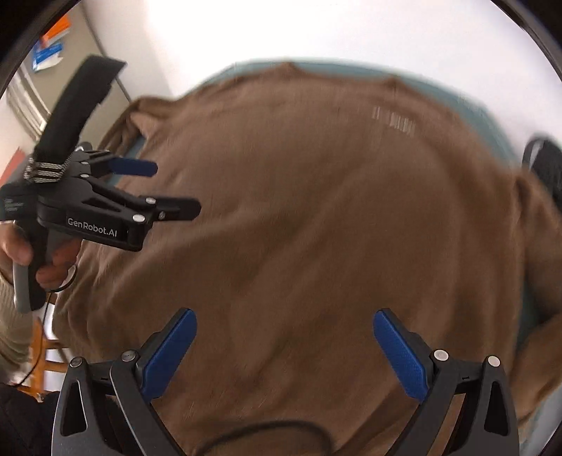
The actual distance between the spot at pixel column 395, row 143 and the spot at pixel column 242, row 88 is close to 12.2 inches.
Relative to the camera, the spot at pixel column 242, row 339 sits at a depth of 6.3 inches.
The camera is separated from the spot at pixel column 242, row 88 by 13.4 inches.
